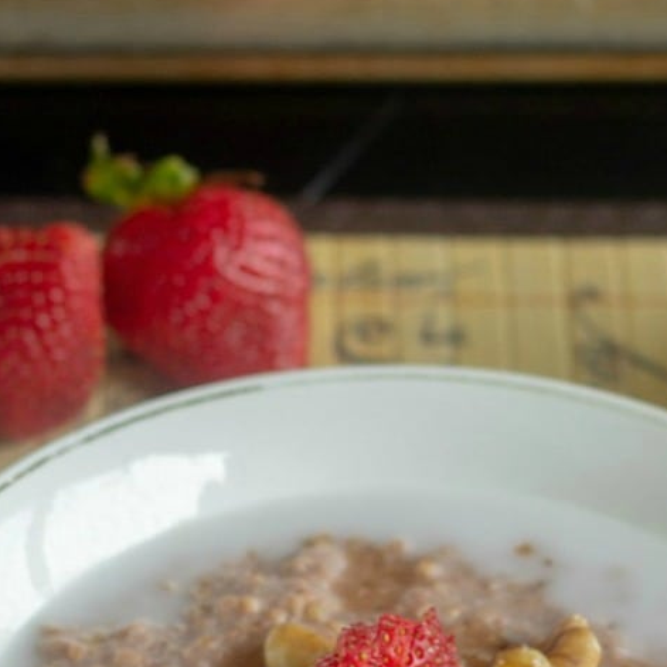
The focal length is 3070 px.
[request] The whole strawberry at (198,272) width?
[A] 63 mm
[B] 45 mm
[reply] [B] 45 mm
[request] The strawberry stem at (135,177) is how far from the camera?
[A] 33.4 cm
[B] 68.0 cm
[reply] [B] 68.0 cm
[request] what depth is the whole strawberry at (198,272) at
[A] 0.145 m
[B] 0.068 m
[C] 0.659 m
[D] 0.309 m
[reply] [C] 0.659 m
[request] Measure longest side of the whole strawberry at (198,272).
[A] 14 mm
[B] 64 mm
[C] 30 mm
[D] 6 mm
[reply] [B] 64 mm
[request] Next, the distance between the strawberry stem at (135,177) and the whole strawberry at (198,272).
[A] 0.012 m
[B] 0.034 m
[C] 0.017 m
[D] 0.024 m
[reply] [B] 0.034 m
